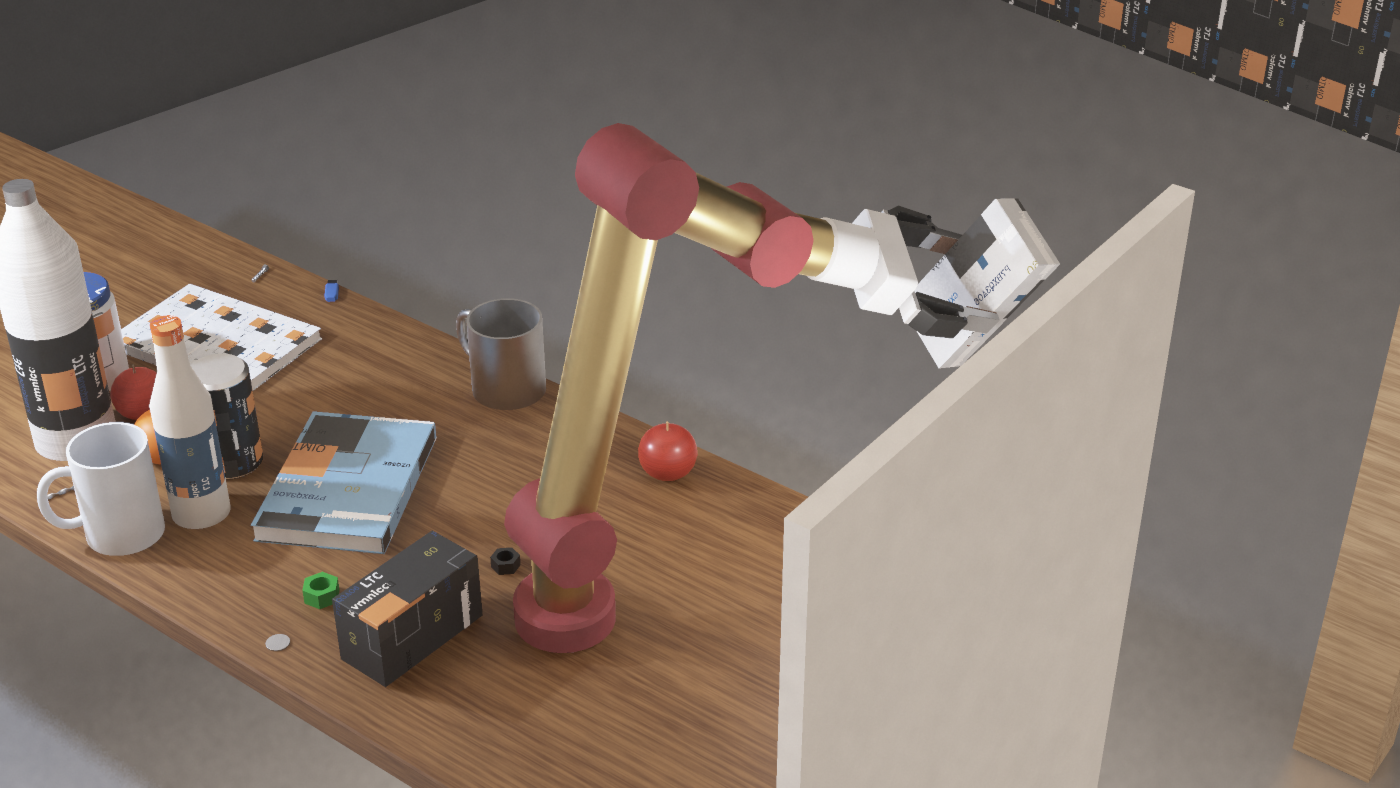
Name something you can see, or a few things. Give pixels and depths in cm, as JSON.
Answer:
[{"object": "coin", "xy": [277, 642], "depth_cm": 183.4}, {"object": "bottle", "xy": [49, 324], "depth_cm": 197.8}]

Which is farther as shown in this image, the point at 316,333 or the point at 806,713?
the point at 316,333

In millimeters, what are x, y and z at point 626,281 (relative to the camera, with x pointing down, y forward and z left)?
(-97, 1658, 63)

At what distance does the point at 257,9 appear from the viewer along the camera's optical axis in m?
4.663

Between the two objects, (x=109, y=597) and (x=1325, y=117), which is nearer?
(x=109, y=597)

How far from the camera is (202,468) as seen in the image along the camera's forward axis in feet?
6.369

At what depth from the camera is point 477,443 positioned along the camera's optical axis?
2.099 m

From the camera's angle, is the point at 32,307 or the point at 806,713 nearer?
the point at 806,713

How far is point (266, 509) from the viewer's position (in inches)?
77.57

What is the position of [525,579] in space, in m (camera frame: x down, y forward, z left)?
(0.179, 1.858, 0.168)

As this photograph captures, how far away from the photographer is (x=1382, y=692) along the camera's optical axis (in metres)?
2.717

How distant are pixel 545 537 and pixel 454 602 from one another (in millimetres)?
131

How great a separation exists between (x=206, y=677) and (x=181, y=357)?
124.4 cm

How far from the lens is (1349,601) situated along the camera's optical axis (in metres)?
2.680

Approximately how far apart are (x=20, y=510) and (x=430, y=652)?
0.502 metres

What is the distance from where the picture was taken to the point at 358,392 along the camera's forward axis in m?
2.179

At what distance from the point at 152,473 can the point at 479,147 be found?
8.525ft

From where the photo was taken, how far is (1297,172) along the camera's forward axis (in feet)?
14.250
